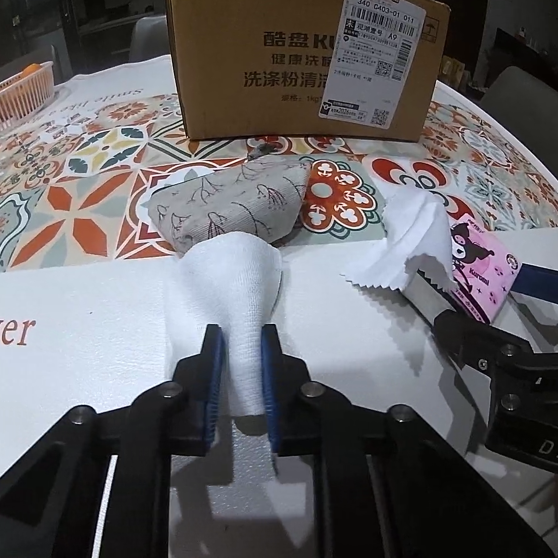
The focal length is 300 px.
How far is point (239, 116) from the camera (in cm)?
22.7
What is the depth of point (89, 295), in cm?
14.8
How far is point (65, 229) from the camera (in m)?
0.183
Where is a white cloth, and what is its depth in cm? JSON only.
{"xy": [226, 282], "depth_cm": 12.5}
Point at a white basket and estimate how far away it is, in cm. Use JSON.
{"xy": [17, 99], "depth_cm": 33.6}
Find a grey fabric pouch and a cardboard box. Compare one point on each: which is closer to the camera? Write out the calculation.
Grey fabric pouch: pixel (256, 197), depth ≈ 14.0 cm
Cardboard box: pixel (253, 36), depth ≈ 17.1 cm
Depths: 14.0 < 17.1
Closer to the camera: grey fabric pouch
